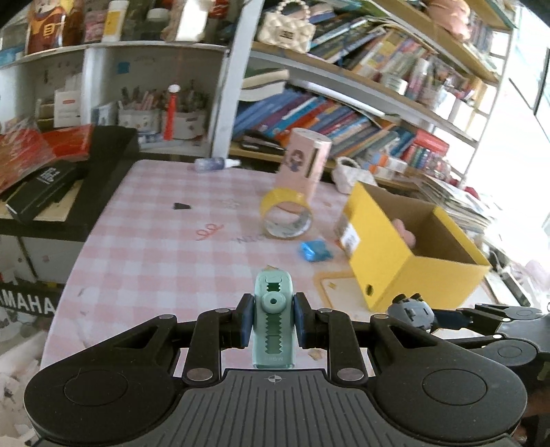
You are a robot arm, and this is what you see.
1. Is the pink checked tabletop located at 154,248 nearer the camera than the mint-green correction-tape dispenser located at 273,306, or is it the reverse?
The mint-green correction-tape dispenser
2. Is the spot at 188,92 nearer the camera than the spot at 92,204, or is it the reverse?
The spot at 92,204
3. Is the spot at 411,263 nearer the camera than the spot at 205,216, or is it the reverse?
The spot at 411,263
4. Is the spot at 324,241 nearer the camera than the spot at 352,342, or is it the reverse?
The spot at 352,342
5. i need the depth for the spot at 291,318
117 mm
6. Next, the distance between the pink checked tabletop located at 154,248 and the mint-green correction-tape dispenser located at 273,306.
304 mm
